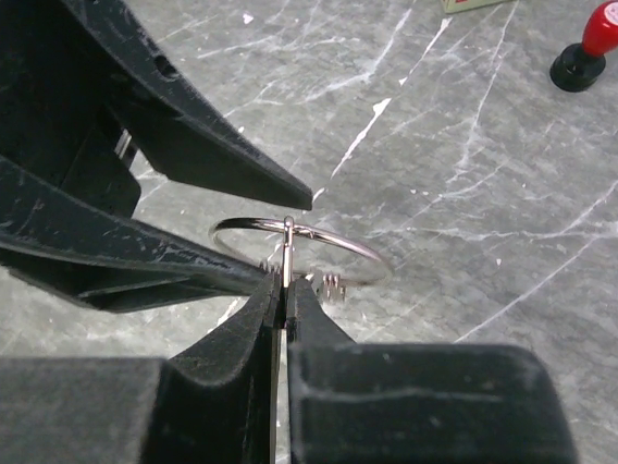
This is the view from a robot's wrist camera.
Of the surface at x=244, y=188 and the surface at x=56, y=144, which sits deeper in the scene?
the surface at x=244, y=188
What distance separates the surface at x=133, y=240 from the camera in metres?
0.13 metres
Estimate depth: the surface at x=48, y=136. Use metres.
0.14 metres
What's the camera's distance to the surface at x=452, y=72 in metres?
0.42 metres
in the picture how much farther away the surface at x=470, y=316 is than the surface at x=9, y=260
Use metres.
0.21 metres
